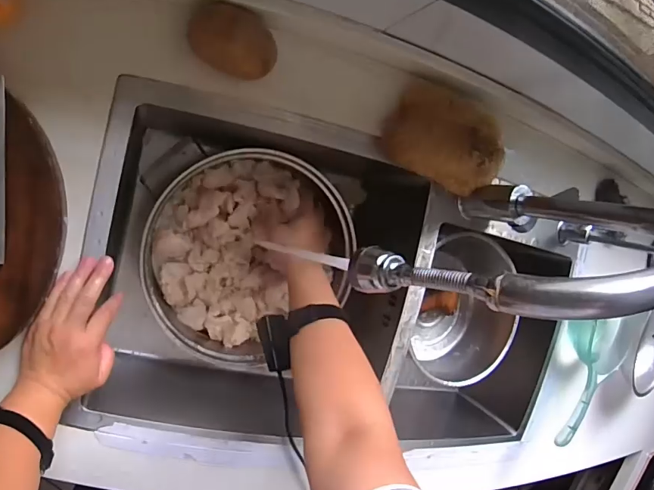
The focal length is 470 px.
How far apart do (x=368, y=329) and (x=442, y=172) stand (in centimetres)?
23.4

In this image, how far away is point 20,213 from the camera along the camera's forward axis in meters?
0.375

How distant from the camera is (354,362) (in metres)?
0.476

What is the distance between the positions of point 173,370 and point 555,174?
66.8cm

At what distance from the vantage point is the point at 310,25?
1.507 feet

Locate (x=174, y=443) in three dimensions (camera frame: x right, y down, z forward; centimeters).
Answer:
(-17.1, 24.5, 50.9)

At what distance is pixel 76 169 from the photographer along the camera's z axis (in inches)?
16.78

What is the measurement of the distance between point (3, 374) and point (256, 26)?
0.469 meters

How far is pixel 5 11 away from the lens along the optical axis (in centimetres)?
35.1

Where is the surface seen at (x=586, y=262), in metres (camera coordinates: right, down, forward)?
(0.461, 0.036, 0.725)

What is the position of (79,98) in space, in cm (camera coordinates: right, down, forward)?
(-24.9, -15.3, 41.5)

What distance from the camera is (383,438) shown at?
0.411 metres

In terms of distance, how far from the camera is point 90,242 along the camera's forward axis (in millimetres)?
439

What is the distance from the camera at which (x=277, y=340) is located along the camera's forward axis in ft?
1.774

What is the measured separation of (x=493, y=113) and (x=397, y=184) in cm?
26.4

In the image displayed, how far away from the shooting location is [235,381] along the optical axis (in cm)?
72.8

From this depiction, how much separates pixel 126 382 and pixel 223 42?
492 millimetres
